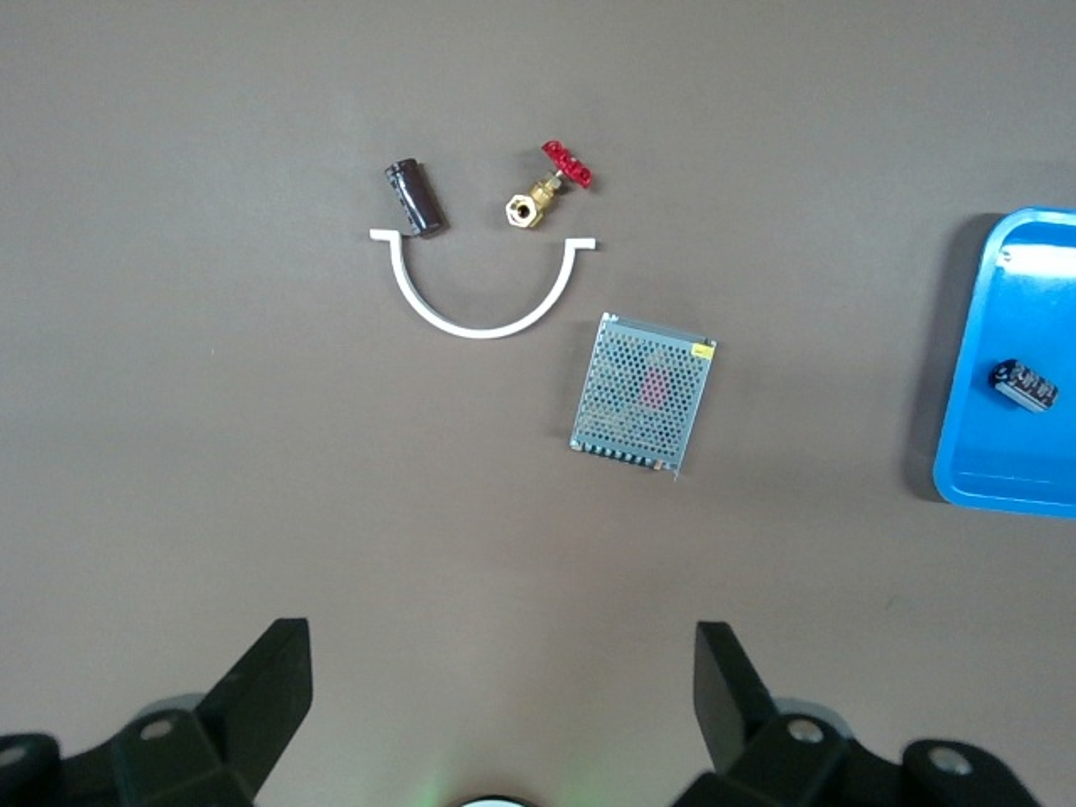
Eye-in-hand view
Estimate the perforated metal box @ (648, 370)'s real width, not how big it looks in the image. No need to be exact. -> about 0.10 m
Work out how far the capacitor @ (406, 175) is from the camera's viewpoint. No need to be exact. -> about 0.56 m
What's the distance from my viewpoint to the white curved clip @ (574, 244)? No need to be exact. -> about 0.57 m
